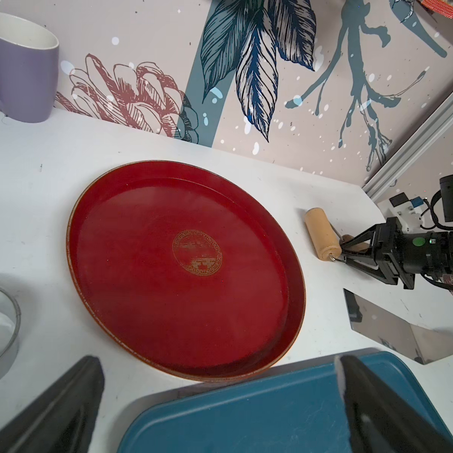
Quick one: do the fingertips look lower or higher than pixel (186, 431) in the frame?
The fingertips are higher in the frame.

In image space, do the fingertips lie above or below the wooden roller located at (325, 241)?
In the picture, the fingertips are below the wooden roller located at (325, 241).

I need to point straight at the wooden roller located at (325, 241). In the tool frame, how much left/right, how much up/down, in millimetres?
Move the gripper 181 mm to the right and 140 mm down.

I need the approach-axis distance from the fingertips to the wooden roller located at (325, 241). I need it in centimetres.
31.6 cm.

